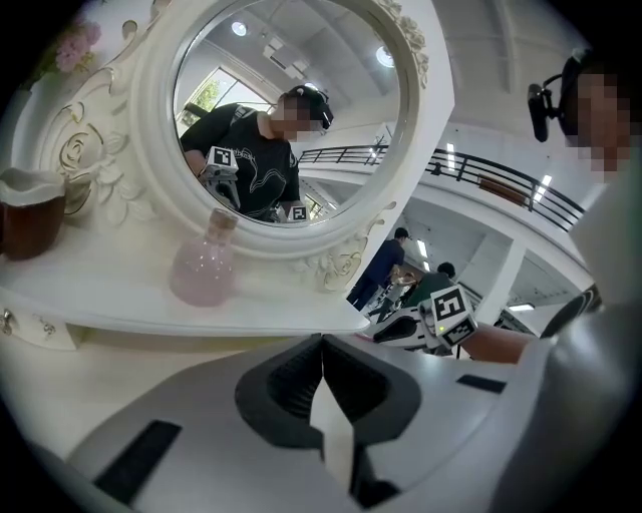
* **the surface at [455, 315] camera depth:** 0.189 metres.
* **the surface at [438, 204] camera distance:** 1.868 metres.
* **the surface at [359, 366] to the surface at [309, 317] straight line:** 0.212 metres.
